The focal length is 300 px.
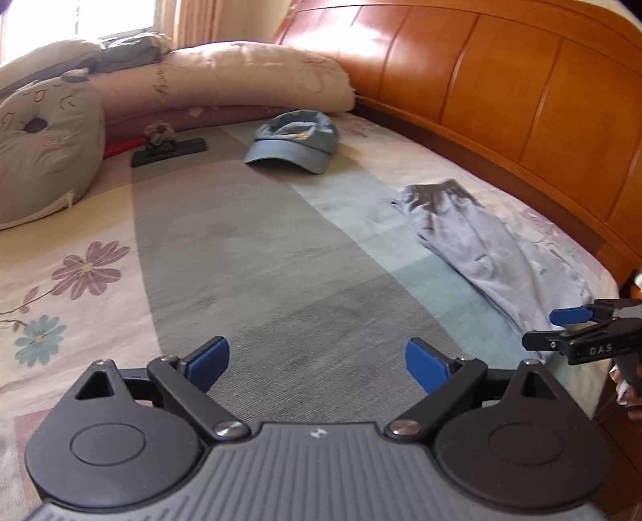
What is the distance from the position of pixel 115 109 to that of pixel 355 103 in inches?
29.86

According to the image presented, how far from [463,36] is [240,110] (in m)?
0.66

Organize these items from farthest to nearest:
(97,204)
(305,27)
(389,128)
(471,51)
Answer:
(305,27) → (389,128) → (471,51) → (97,204)

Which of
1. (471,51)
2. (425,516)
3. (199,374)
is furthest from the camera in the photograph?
(471,51)

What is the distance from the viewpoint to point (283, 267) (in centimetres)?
31.2

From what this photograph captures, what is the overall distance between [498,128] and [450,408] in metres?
0.76

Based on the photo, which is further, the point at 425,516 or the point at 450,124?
the point at 450,124

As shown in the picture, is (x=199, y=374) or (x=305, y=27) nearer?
(x=199, y=374)

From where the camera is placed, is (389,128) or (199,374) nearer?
(199,374)

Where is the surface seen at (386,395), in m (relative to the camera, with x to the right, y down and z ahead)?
(0.053, 0.096, 0.212)

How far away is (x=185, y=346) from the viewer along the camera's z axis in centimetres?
22.5

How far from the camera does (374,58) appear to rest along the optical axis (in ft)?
2.69

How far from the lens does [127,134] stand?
53.7 centimetres

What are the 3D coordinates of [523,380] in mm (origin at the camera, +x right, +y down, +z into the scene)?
(62, 33, 70)

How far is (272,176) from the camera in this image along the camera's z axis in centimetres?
47.2

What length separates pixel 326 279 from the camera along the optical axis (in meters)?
0.30

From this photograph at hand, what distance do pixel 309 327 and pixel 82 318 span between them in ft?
0.75

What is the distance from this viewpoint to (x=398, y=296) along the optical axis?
29.8 centimetres

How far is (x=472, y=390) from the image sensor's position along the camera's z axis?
7.6 cm

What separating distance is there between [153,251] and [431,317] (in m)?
0.31

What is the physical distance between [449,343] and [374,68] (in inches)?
37.39

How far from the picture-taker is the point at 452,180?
1.525 ft

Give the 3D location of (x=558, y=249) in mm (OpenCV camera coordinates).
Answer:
(441, -38, 418)
